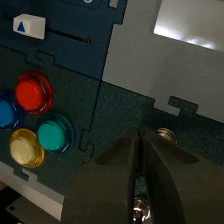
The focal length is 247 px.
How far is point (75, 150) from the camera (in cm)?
17.9
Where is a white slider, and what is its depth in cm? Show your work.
Location: (29, 26)
Endpoints: (13, 22), (45, 29)
Size in pixels = sqrt((45 - 13)**2 + (29 - 22)**2) = 33 px
Physical size ~ 2.0 cm
Distance = focal length * physical size / size in pixels = 247 * 2.0 / 33 = 15.0 cm
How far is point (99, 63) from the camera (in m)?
0.159
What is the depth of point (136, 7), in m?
0.143
